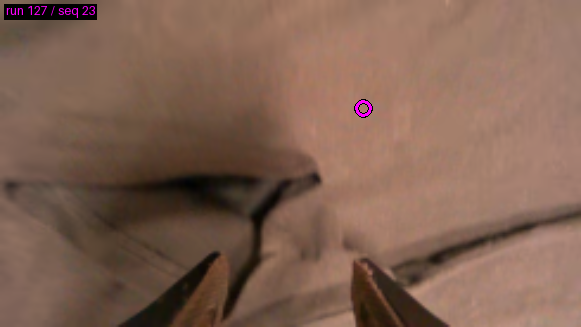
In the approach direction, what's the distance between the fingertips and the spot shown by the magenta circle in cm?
9.4cm
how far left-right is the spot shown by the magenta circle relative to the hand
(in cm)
Right: 4.1cm
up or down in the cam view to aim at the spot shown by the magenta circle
Up
